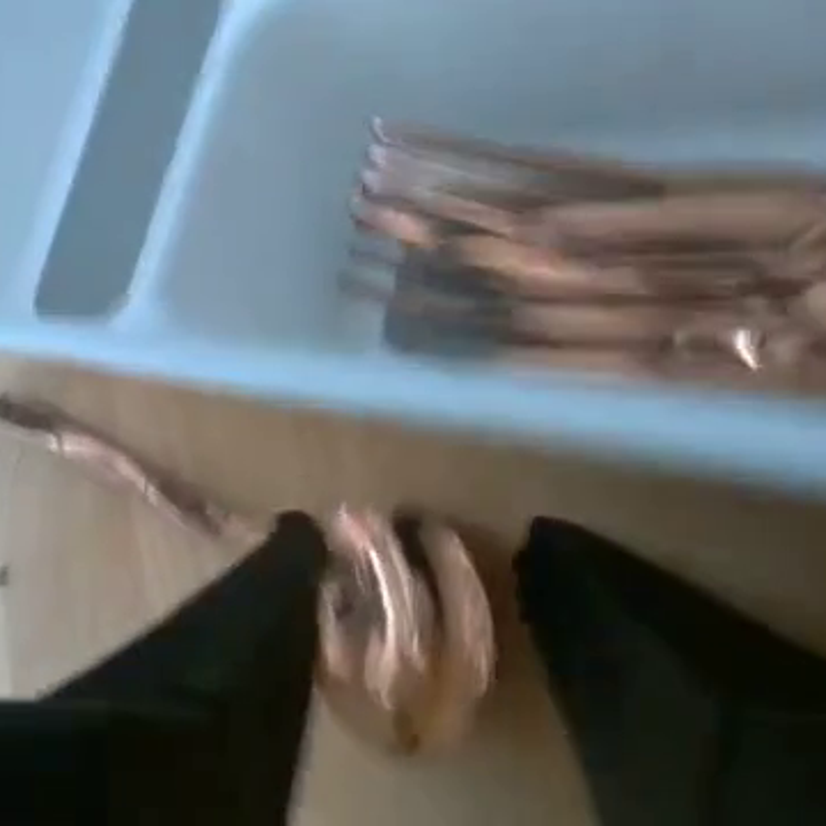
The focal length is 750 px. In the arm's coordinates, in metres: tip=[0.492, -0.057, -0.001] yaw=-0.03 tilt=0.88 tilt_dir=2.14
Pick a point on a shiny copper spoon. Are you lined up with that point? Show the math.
Shiny copper spoon: pixel (407, 650)
Where the gripper would land, going straight down: (439, 549)
Error right in the picture ≈ 0.003 m
Error up in the picture ≈ -0.015 m
Picture right, in the arm's axes = (cos(yaw), sin(yaw)) = (cos(-0.03), sin(-0.03)) = (1.000, -0.030)
Picture up, in the arm's axes = (-sin(yaw), cos(yaw)) = (0.030, 1.000)
Move = error right · picture right + error up · picture up = 0.003 · (1.000, -0.030) + (-0.015) · (0.030, 1.000) = (0.003, -0.015) m
Target = tip + move = (0.492, -0.057) + (0.003, -0.015) = (0.495, -0.072) m
Distance to move = √(0.003² + (-0.015)²) = 0.015 m
Lined up (within 0.02 m)? 0.015 < 0.02, so yes
